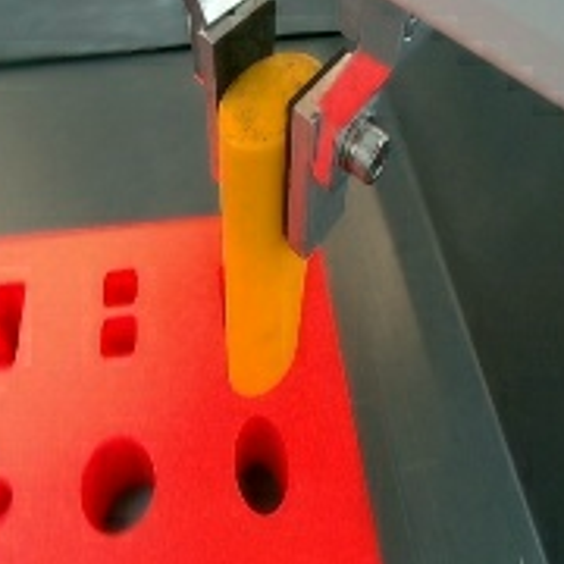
Q1. Does the spot at (1,51) lie beyond 900 mm of the camera? Return a boolean.
A1. False

Q2. How far is the spot at (220,274) beyond the spot at (114,465) as seen from the camera?
A2. 40 mm behind.

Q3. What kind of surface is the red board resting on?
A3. It is resting on a smooth, dark grey surface.

Q4. What depth would a depth sensor at the camera report for the peg at (258,255)?
A4. 149 mm or so.

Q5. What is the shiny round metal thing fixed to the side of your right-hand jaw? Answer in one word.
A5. Bolt

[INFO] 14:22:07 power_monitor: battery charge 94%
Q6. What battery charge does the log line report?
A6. 94%

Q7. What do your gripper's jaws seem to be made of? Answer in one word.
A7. Metal

